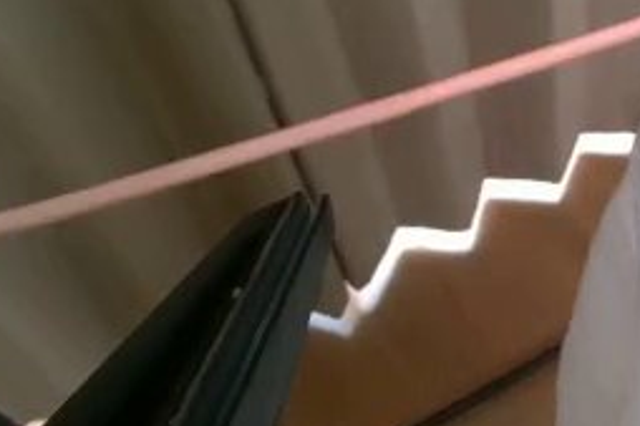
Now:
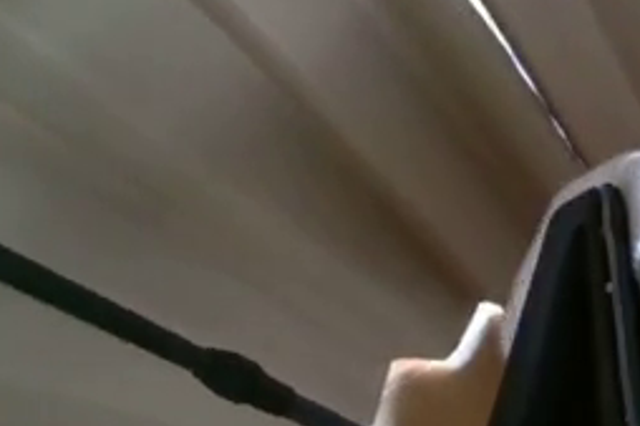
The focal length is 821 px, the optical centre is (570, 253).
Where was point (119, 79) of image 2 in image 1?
out of view
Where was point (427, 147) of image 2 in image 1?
[103, 110]
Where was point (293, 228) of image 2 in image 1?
out of view
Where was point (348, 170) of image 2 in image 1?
out of view
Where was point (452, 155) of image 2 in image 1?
[134, 126]
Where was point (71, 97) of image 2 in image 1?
out of view
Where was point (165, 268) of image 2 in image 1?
out of view
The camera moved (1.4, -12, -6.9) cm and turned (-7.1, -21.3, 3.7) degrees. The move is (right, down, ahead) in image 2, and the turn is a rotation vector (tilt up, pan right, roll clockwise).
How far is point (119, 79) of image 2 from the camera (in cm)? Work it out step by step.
Same point in image 1: out of view, so can't triangulate
Depth by eye: about 85.9 cm
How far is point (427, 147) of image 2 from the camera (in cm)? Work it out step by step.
Same point in image 1: (103, 110)
Lens distortion: too large to triangulate
Depth by eye: about 110.1 cm
